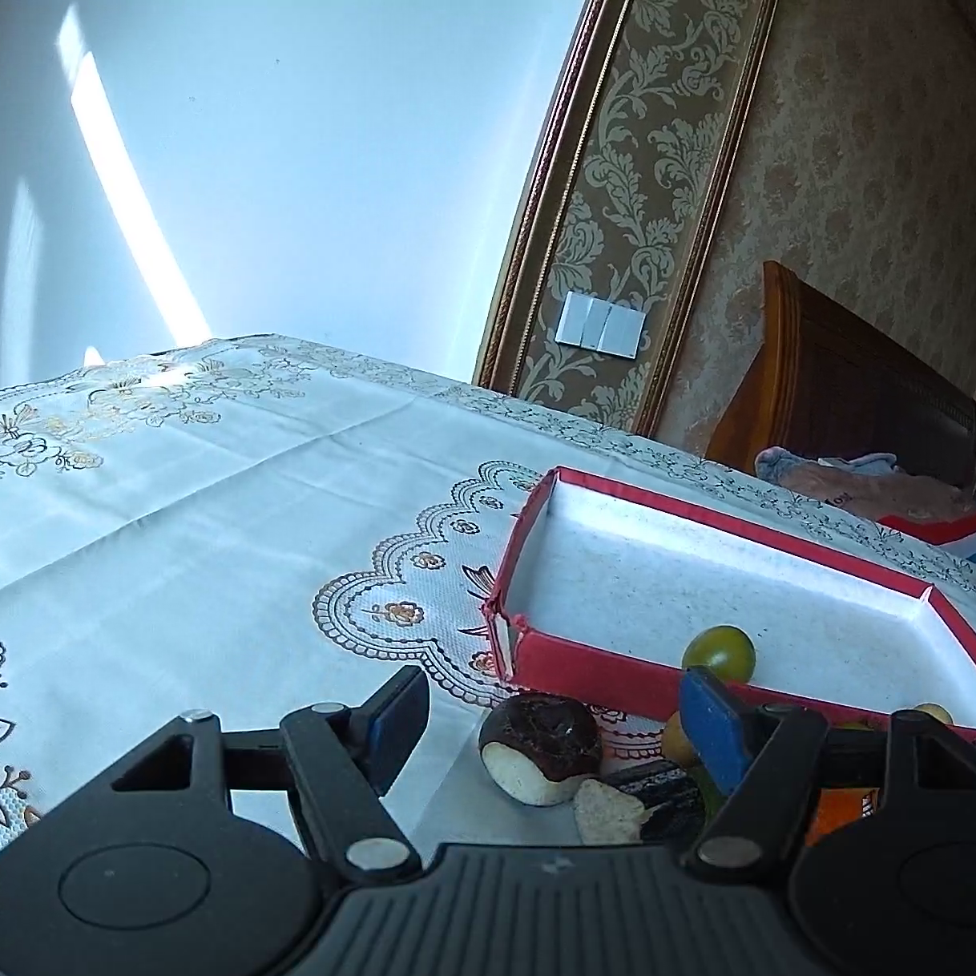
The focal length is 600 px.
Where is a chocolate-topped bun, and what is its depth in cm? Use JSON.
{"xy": [542, 743], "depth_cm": 18.6}
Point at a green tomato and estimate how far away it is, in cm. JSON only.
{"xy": [723, 649], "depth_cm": 25.5}
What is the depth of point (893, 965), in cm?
3.8
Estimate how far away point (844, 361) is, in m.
1.367
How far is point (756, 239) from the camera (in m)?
1.160
